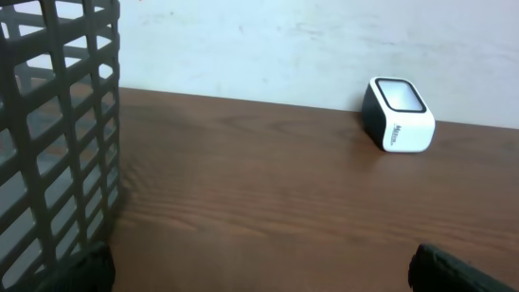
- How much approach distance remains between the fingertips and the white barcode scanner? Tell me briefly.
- Around 0.386 m forward.
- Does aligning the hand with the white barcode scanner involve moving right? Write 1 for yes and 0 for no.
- 1
